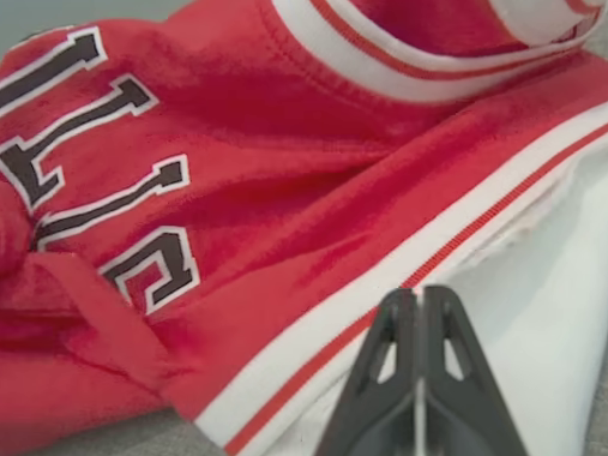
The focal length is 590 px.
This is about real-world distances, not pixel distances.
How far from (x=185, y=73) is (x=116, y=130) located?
0.107 feet

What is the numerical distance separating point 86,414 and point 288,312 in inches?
2.39

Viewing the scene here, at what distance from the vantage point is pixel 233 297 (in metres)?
0.16

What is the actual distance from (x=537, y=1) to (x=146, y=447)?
0.16 meters

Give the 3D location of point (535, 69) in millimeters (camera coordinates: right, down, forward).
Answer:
(69, -48, 172)

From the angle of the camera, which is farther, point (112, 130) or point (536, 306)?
point (112, 130)

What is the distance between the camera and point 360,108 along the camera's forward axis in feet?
0.56

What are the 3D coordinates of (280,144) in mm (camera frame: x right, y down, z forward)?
(-7, -25, 183)

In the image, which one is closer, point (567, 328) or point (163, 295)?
point (567, 328)

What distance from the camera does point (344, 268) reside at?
0.503 feet

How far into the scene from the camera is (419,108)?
170 millimetres

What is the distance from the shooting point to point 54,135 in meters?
0.20

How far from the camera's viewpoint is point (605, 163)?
15.4cm

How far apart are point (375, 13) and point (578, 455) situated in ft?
0.39

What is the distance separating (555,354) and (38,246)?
0.500ft

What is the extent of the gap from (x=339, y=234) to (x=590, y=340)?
7.3cm

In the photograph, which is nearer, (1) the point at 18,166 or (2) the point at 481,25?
(2) the point at 481,25

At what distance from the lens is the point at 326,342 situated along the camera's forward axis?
0.14 metres

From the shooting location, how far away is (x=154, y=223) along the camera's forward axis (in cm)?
18.2

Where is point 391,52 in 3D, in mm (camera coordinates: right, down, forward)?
(24, -47, 159)

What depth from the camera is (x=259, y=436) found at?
0.14 meters
